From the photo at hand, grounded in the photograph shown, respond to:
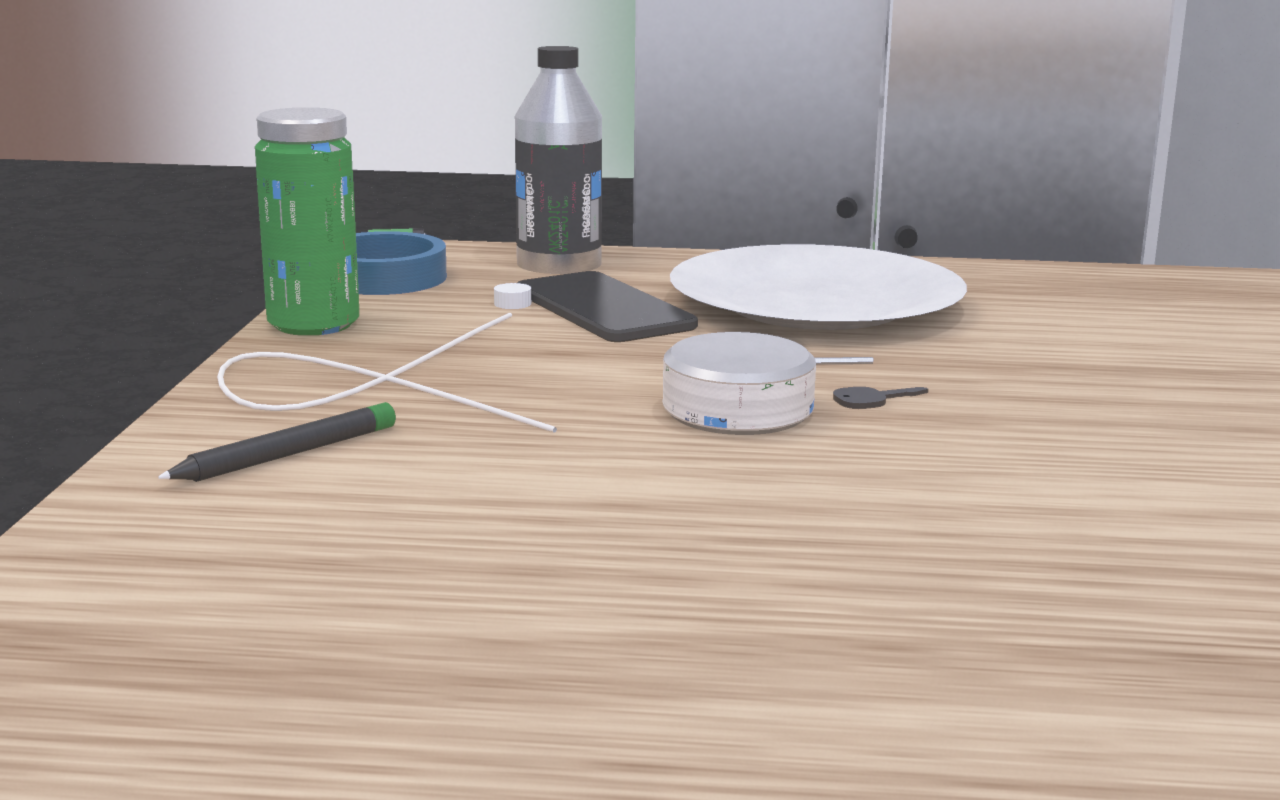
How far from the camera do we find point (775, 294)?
1.109 metres

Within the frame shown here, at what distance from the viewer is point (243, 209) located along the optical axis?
5028mm

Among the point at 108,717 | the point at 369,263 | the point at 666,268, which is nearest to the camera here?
the point at 108,717

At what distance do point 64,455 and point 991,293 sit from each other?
230.5 centimetres

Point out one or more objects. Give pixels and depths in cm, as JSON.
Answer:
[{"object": "cap", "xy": [512, 296], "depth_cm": 107.7}, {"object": "phone", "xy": [608, 306], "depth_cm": 105.9}]

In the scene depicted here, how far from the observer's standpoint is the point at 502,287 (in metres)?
1.089

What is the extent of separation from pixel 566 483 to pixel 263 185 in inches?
13.17

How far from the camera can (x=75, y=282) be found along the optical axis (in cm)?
417.0

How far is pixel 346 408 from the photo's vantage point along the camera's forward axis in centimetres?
88.6

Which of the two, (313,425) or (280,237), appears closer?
(313,425)

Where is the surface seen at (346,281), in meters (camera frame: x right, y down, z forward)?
(-0.189, -0.076, 1.013)

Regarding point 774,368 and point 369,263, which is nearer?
point 774,368

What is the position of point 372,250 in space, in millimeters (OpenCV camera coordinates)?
(-201, -112, 1183)

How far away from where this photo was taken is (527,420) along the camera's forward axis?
86.3 centimetres

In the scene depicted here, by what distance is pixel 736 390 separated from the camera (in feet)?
2.757

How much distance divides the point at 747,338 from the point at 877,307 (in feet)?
0.679

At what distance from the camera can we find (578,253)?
3.838 feet

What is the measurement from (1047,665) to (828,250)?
0.607 m
